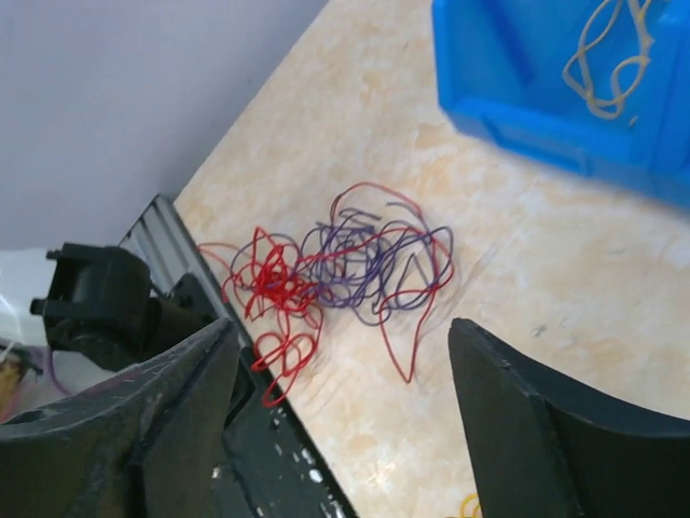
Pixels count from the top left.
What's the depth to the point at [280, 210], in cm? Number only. 49.2
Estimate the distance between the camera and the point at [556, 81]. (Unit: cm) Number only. 34.0
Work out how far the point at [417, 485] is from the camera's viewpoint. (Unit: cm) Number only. 28.4
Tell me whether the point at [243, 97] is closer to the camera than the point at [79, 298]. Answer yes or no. no
